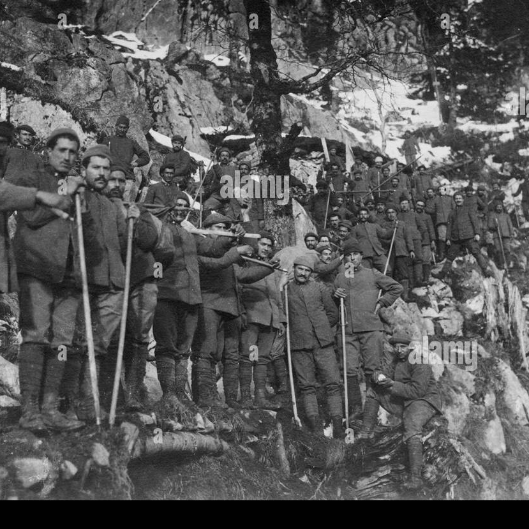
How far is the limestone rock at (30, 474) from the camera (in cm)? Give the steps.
Endpoints: (13, 470), (54, 470)
Actual span ≈ 27.0 cm
Span in pixels = 54 - 13 = 41 px
Focal length ≈ 930 px
Depth = focal length × actual span / span in pixels = 930 × 27.0 / 41 = 612.4 cm
